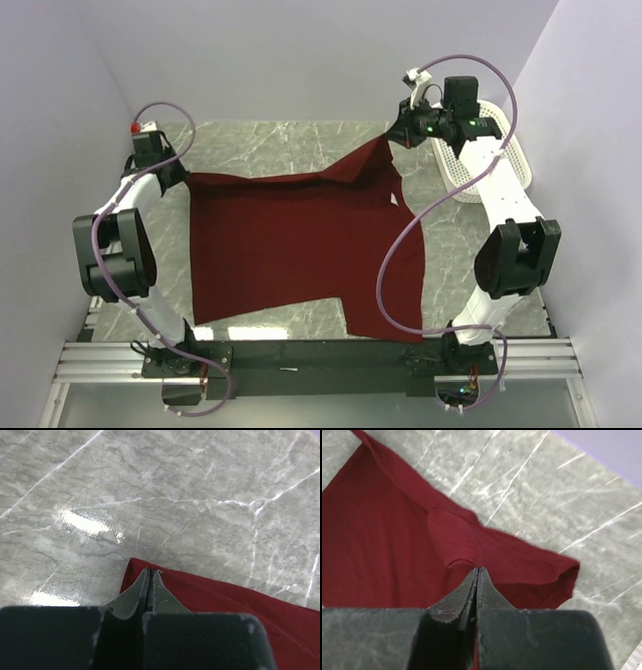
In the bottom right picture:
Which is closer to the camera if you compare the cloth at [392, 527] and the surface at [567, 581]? surface at [567, 581]
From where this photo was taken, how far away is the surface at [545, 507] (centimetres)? 41.0
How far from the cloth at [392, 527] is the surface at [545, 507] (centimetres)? 33.3
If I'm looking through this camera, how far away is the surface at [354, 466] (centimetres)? 53.2
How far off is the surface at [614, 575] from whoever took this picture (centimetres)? 36.0
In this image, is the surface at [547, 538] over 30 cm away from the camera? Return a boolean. true
